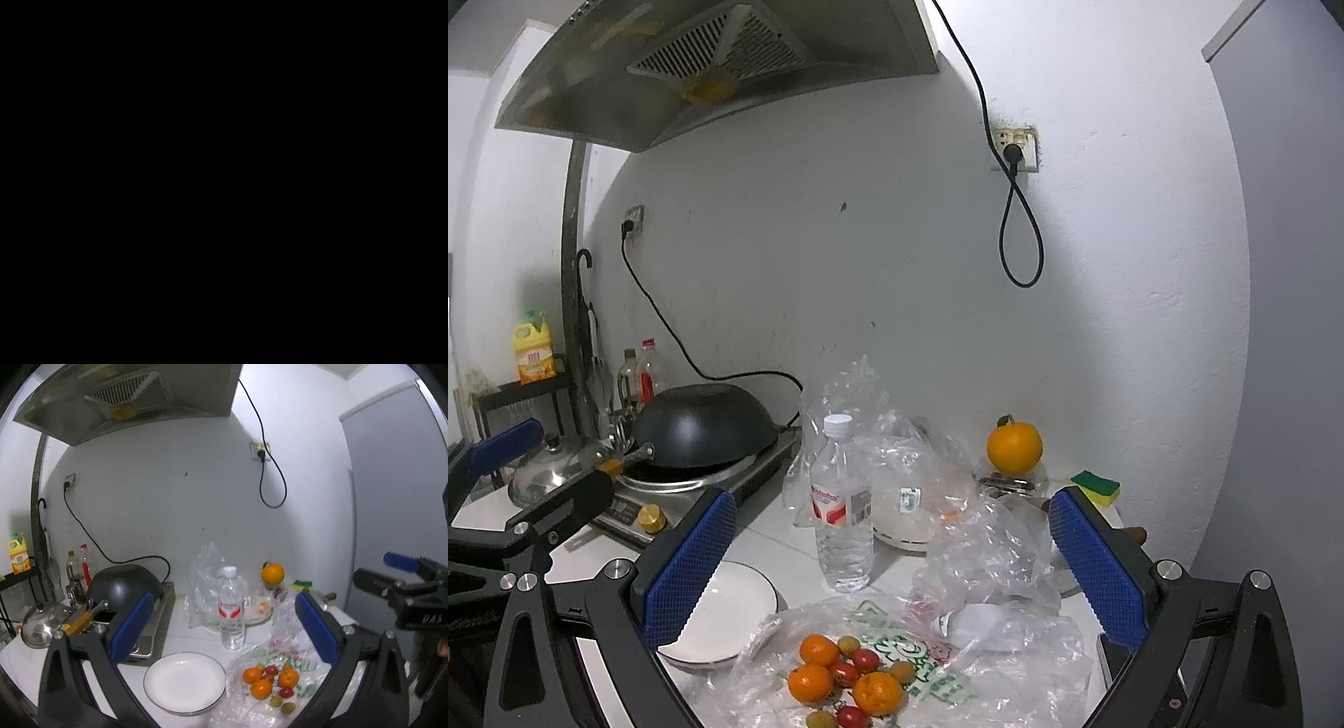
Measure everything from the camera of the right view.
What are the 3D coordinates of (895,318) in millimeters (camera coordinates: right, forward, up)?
(-1, 712, 87)

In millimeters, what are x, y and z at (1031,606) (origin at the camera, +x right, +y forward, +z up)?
(131, 292, -230)

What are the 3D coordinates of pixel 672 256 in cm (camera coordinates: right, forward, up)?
(-57.3, 82.6, 28.0)

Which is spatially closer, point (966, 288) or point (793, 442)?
point (966, 288)

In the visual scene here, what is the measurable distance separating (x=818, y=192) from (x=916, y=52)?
1.154 feet

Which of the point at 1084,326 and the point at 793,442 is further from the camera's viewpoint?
the point at 793,442

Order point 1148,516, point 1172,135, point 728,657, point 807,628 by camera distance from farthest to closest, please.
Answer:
point 1148,516 > point 1172,135 > point 807,628 > point 728,657

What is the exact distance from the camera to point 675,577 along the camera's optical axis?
6.8 cm

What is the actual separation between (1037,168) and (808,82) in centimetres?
52.3

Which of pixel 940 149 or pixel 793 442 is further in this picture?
pixel 793 442

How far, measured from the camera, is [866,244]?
2.301 feet

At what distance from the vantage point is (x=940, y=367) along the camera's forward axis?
70.7 centimetres

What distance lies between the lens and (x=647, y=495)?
18.28 inches

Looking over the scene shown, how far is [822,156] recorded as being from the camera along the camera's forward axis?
27.19 inches

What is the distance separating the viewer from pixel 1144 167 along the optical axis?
536mm

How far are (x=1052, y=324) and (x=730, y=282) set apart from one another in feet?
2.246

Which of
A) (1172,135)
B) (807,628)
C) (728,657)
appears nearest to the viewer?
(728,657)

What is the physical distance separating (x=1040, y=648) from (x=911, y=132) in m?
0.817

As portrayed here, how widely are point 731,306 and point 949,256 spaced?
0.495 meters

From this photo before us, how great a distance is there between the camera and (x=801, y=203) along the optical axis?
2.362 feet

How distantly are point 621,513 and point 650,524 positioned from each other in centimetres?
9.5

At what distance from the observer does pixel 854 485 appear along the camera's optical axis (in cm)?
39.1

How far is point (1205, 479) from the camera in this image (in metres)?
0.591
